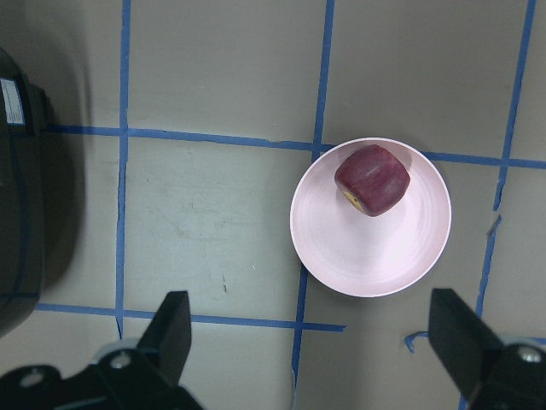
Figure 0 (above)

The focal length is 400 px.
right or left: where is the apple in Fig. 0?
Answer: right
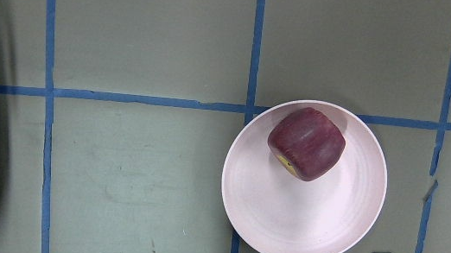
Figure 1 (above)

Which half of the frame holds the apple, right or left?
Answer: right
